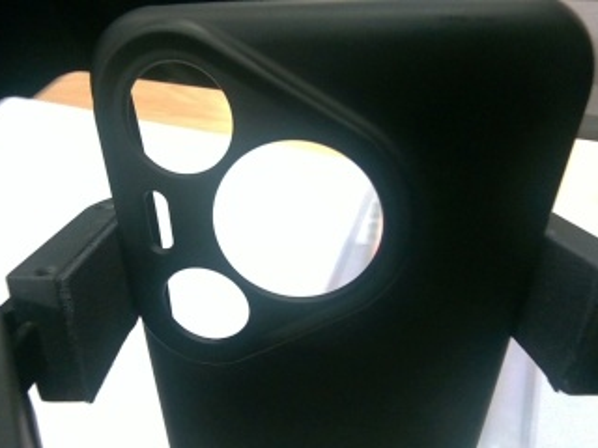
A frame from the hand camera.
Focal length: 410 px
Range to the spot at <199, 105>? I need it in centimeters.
Roughly 51.5cm.
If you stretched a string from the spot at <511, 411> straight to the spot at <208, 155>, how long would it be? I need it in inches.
The distance is about 13.1in.
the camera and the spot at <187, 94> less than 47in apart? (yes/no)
yes
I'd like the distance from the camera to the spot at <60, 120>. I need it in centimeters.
About 49.6cm from the camera.
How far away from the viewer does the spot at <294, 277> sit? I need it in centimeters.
Estimated at 31.0cm.
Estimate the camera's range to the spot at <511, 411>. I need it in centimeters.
23.2cm or so.
